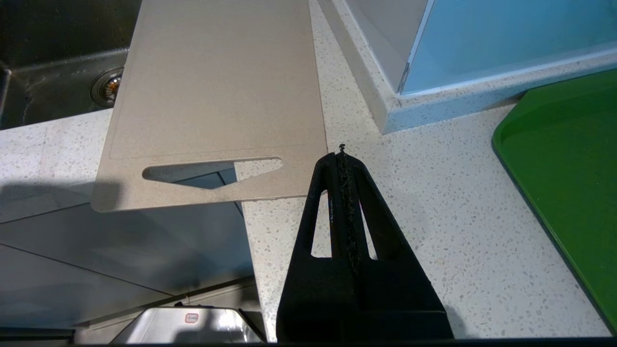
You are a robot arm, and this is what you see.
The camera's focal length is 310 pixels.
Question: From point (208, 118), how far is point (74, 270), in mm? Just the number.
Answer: 414

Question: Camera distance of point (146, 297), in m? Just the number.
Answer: 0.854

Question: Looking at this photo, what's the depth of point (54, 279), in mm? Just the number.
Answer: 554

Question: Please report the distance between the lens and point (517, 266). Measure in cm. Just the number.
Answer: 28.8

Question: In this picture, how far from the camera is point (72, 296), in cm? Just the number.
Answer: 67.8

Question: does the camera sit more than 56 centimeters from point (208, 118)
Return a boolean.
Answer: False

